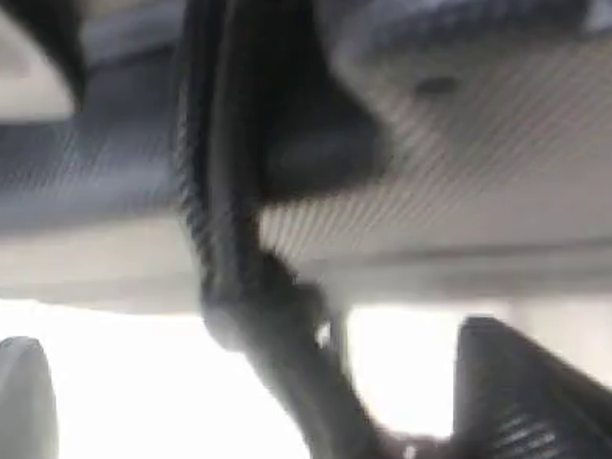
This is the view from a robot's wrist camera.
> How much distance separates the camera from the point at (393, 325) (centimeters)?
27.5 cm
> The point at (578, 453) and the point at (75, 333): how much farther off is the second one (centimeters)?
26.1 cm
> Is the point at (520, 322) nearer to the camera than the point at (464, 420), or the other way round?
the point at (464, 420)
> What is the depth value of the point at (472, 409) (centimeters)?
10.3 cm
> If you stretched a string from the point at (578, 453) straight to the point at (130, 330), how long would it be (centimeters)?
26.8 cm
